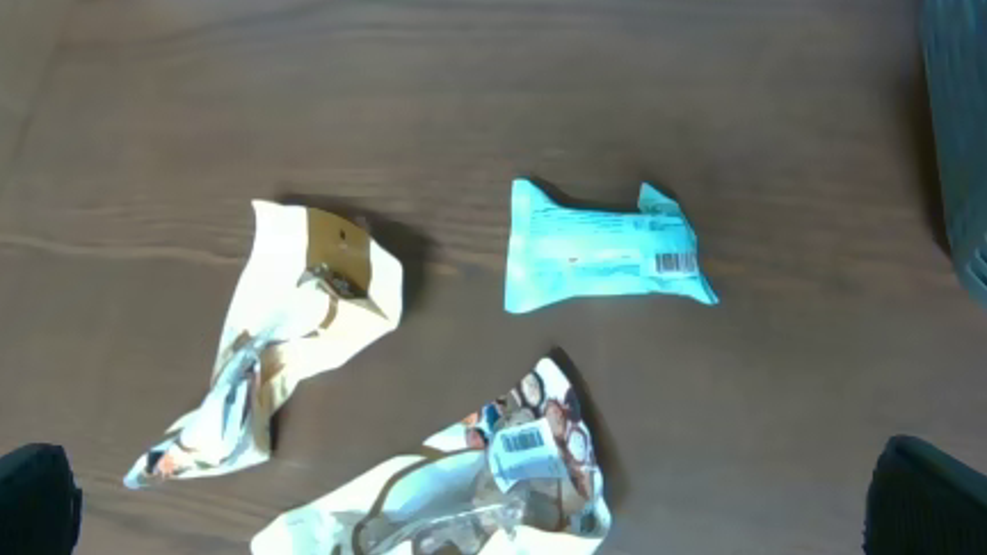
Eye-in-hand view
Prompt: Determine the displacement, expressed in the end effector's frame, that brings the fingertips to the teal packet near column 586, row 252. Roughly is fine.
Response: 0.09 m right, 0.14 m down, 0.32 m forward.

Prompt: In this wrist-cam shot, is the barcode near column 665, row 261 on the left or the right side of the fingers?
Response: Right.

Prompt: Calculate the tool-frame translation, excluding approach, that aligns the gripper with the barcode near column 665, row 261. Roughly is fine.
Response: 0.14 m right, 0.13 m down.

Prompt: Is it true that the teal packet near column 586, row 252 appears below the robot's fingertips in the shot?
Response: No.

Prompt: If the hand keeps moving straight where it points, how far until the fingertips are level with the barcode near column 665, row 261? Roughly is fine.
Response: 0.30 m.

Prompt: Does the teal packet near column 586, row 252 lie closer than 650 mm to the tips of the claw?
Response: Yes.

